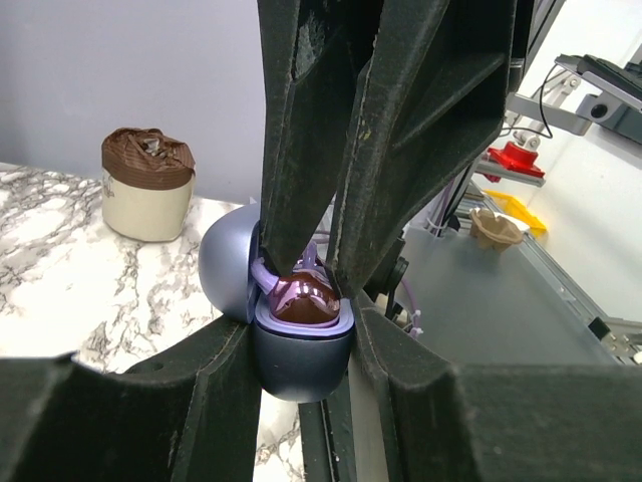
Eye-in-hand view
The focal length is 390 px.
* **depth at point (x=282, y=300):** 11 centimetres.
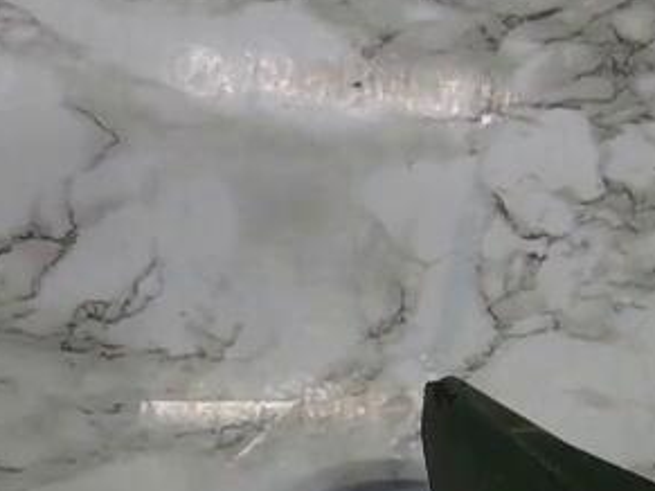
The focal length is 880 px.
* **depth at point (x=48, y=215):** 23 centimetres.
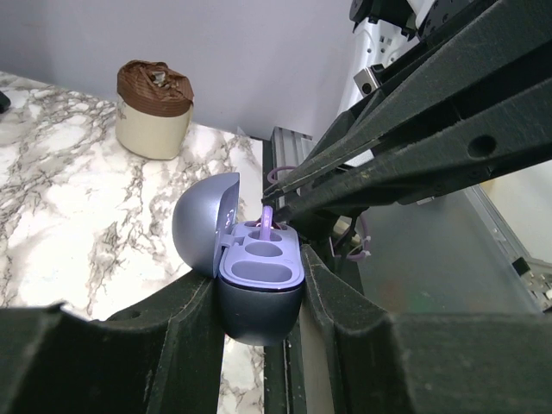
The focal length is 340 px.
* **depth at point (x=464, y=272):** 62 centimetres.
